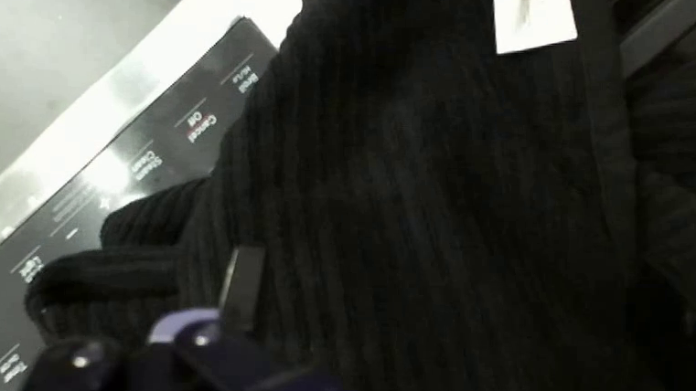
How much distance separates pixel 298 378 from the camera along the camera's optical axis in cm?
9.6

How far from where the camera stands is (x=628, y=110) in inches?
9.60

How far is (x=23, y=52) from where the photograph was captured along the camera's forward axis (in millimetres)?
1197

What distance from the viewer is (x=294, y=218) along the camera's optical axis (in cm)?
20.0

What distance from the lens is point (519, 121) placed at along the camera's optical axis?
8.92 inches

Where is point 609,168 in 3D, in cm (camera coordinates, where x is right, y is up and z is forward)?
(8.9, 0.9, 23.2)

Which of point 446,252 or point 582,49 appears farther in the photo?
point 582,49

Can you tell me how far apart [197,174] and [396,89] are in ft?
0.421

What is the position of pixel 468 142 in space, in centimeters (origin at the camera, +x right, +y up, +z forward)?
(3.9, 1.7, 21.7)

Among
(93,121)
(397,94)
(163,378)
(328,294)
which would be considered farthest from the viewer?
(93,121)

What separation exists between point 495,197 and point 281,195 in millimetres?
68

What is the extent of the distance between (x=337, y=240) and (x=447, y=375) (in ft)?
0.166

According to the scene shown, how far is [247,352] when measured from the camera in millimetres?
110

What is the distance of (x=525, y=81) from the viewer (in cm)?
24.0

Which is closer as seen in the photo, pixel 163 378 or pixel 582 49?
pixel 163 378

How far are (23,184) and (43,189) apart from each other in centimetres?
1.2

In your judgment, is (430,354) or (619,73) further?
(619,73)

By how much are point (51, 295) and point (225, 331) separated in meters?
0.133

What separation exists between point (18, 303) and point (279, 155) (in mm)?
198

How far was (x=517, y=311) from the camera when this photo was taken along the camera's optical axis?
8.09 inches

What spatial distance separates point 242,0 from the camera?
12.36 inches

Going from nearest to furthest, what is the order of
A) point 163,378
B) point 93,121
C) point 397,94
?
point 163,378, point 397,94, point 93,121

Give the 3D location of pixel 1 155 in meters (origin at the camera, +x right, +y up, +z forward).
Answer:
(-0.635, 0.073, 1.215)
